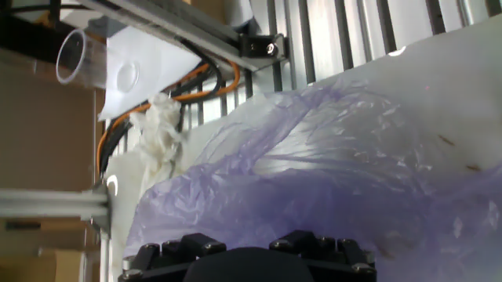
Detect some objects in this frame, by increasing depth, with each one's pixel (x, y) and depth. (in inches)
- crumpled white tissue: [158, 145]; 18.0 in
- clear plastic cup: [81, 59]; 18.5 in
- white paper sheet: [161, 63]; 20.1 in
- cardboard box: [48, 142]; 68.1 in

